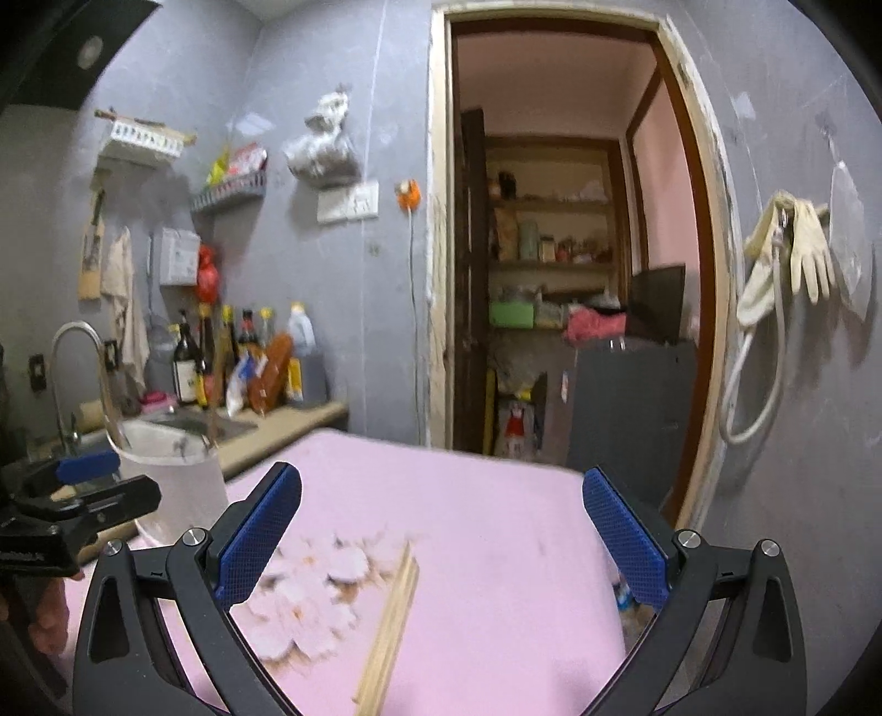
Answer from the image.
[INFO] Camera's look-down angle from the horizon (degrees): 9 deg
